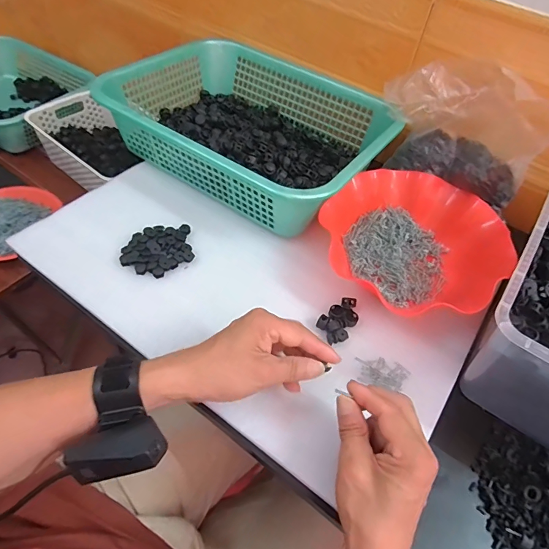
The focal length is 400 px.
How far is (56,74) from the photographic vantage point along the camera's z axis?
3.886 feet

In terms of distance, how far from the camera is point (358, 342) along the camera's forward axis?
0.444 metres

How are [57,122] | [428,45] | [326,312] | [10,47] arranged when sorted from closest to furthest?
[326,312], [428,45], [57,122], [10,47]

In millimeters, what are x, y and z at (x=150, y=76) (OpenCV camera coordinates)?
(-195, -312, 632)

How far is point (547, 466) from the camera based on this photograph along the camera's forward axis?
0.377 meters

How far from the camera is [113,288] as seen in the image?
472mm

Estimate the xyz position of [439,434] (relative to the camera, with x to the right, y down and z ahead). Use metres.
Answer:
(0.161, 0.156, 0.390)

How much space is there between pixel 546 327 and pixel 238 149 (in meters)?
0.409

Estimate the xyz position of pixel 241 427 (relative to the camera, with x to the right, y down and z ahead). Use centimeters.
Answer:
(-3.1, 14.5, 37.8)

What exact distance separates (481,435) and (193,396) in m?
0.289

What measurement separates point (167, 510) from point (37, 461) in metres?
0.198

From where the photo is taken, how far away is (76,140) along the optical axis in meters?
0.849

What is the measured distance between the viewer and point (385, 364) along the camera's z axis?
0.430m

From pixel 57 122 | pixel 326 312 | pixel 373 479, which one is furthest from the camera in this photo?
pixel 57 122

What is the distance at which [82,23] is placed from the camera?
1.323 metres

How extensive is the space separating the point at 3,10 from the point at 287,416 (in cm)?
160.3

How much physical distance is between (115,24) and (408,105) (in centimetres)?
122.7

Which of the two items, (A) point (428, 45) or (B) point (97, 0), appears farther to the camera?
(B) point (97, 0)

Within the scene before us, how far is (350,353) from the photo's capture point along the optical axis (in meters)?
0.436

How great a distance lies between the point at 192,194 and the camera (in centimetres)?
57.6

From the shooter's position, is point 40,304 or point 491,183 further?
point 40,304

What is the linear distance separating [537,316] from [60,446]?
0.446 metres

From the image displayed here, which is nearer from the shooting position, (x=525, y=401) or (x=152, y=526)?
(x=525, y=401)
